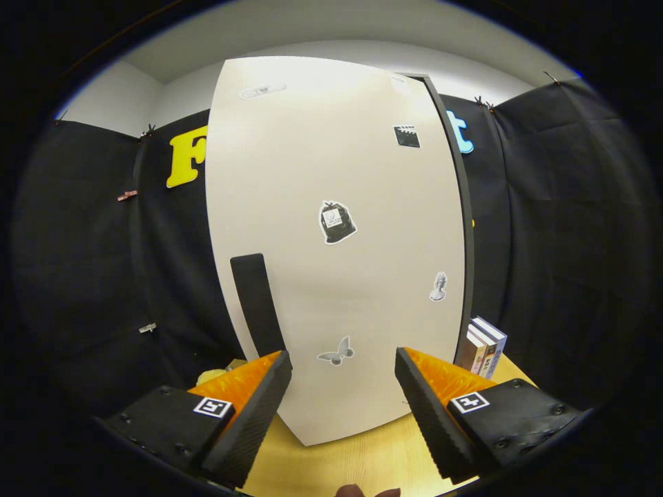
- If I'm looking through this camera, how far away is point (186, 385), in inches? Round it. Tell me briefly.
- The camera sees point (186, 385) at a depth of 29 in.
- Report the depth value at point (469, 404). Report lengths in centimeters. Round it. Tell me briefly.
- The range from the camera to point (469, 404) is 6 cm.
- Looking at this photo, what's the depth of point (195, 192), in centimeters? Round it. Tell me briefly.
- In camera coordinates, point (195, 192) has a depth of 78 cm.
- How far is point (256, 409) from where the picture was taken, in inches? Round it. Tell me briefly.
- The depth of point (256, 409) is 3 in.
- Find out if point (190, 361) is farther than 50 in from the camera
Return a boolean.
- False
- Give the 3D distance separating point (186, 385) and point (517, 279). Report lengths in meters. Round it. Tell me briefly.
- Point (186, 385) and point (517, 279) are 1.73 m apart.
